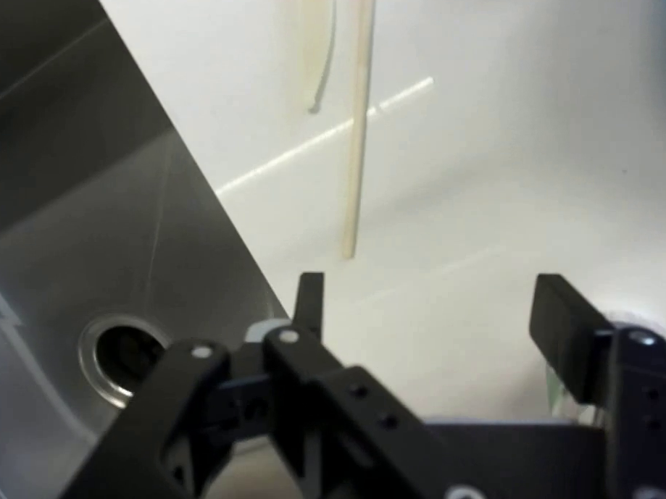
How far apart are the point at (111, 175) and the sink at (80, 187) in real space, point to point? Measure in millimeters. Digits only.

38

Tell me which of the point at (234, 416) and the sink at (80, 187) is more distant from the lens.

sink at (80, 187)

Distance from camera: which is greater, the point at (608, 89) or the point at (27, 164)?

point at (27, 164)

